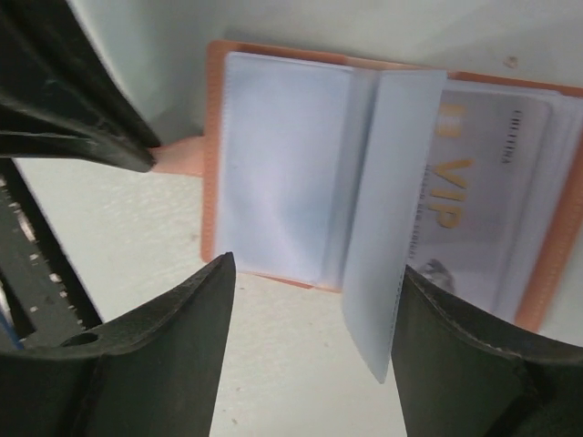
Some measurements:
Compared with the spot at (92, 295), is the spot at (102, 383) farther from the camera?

no

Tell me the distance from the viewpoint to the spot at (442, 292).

The camera is 10.4 cm from the spot at (442, 292).

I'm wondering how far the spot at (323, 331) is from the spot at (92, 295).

approx 14.3 cm

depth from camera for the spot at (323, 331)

Roughly 20.1 cm.

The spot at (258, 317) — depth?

It's roughly 21.0 cm from the lens.

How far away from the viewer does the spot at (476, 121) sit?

Depth: 13.5 cm.

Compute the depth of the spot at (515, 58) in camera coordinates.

I'd estimate 14.0 cm.

